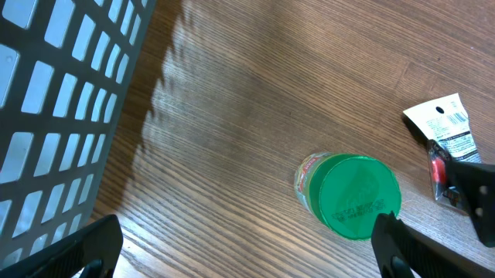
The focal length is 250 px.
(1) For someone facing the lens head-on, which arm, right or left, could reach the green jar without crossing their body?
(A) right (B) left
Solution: (B) left
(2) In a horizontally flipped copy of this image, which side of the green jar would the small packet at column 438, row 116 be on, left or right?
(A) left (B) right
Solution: (A) left
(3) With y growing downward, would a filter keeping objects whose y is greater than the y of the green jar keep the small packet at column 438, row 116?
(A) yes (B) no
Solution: (B) no
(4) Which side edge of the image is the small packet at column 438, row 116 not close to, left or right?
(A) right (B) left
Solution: (B) left
